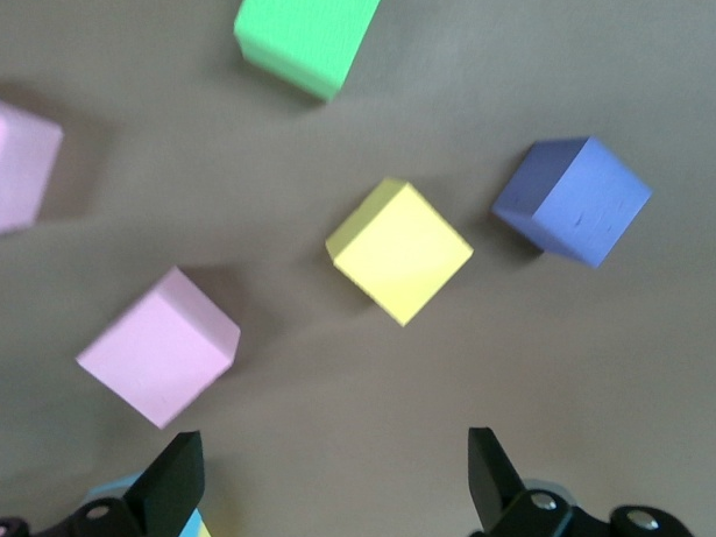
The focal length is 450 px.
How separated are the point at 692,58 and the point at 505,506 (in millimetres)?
372

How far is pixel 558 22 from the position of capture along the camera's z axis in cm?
30.7

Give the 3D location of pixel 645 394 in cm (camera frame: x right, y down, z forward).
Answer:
(25.9, 11.3, 39.6)

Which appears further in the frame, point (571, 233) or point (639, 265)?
point (639, 265)

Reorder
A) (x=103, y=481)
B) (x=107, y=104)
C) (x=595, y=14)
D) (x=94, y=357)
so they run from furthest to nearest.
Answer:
1. (x=103, y=481)
2. (x=595, y=14)
3. (x=107, y=104)
4. (x=94, y=357)

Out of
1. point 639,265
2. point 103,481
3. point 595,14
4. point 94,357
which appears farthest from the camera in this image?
point 639,265

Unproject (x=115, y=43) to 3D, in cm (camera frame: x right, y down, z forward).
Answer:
(-14.4, -13.4, 26.9)

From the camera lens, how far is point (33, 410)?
1.019 feet

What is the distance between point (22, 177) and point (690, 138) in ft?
1.504

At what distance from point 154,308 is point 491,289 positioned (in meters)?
0.237

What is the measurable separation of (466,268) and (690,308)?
0.704ft

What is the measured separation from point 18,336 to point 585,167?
379mm

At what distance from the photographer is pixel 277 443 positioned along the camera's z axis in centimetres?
34.7

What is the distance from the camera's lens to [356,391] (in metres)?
0.349

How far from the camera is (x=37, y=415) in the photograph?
1.023ft

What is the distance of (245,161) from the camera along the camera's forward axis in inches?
11.67

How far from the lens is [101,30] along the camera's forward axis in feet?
0.875

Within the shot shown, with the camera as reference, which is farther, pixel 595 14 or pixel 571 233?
pixel 595 14

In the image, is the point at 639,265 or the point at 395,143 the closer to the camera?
the point at 395,143

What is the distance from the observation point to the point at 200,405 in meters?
0.330

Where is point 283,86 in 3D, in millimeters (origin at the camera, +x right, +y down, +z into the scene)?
(-48, -116, 290)

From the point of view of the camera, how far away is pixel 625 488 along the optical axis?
16.52 inches

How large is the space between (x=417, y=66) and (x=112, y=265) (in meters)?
0.241
